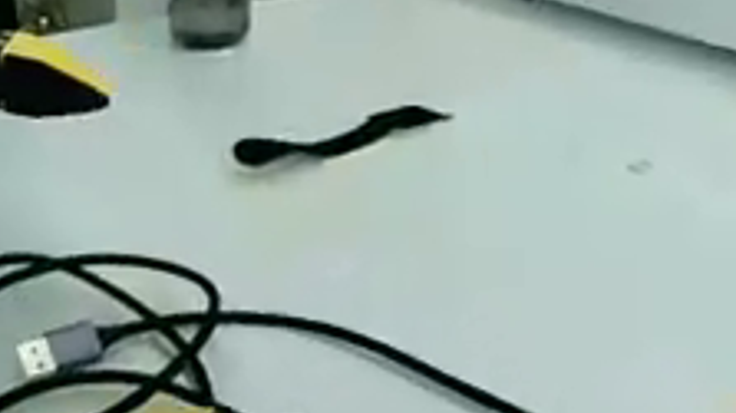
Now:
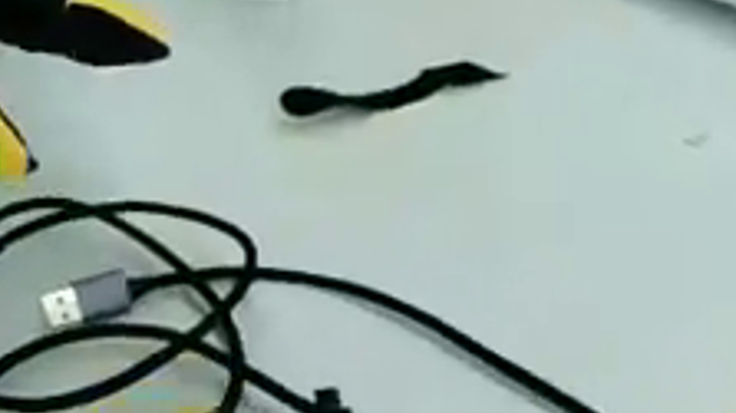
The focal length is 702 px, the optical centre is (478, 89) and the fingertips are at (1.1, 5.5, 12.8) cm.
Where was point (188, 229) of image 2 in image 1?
[152, 278]
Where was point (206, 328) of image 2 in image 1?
[175, 370]
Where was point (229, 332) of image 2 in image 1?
[197, 372]
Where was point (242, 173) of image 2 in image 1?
[200, 223]
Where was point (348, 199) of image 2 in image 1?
[305, 245]
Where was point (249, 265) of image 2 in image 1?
[212, 310]
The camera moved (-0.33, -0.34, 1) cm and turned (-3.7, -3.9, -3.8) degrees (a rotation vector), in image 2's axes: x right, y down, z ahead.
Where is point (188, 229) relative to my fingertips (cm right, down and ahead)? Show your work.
Match in image 1: (152, 278)
Lens distortion: too large to triangulate
Depth by eye: about 25.6 cm
Right of the camera: about -11.4 cm
Down from the camera: about 5.5 cm
Offset = (right, down, depth) - fingertips = (-11.4, 5.5, 25.6) - (1.1, 5.5, 12.8) = (-12.5, 0.0, 12.8) cm
Between the fingers? no
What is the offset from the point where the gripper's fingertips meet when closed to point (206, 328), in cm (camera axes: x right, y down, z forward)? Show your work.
Match in image 1: (175, 370)
Lens distortion: too large to triangulate
Depth by eye: about 19.1 cm
Right of the camera: about -8.2 cm
Down from the camera: about 7.2 cm
Offset = (right, down, depth) - fingertips = (-8.2, 7.2, 19.1) - (1.1, 5.5, 12.8) = (-9.3, 1.7, 6.3) cm
Between the fingers? no
